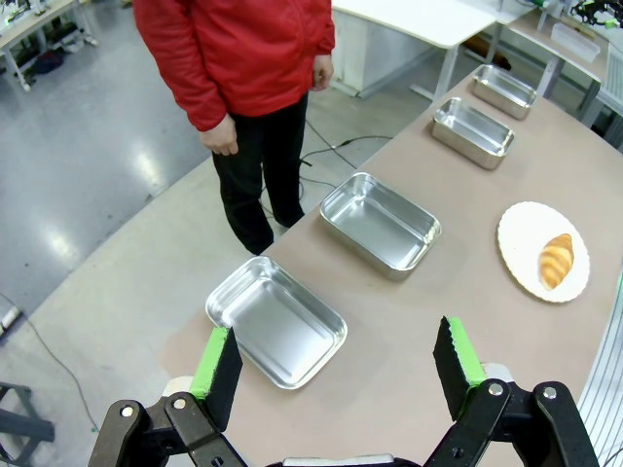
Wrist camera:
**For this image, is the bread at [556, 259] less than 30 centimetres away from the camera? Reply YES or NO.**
NO

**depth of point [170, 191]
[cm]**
About 181.8 centimetres from the camera.

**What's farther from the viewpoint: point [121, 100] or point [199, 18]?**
Point [121, 100] is deeper.

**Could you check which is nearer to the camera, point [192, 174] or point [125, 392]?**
I'd say point [125, 392].

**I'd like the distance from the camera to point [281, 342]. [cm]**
Close to 50.6 centimetres.

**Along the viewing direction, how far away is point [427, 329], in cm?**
Its depth is about 51.8 centimetres.

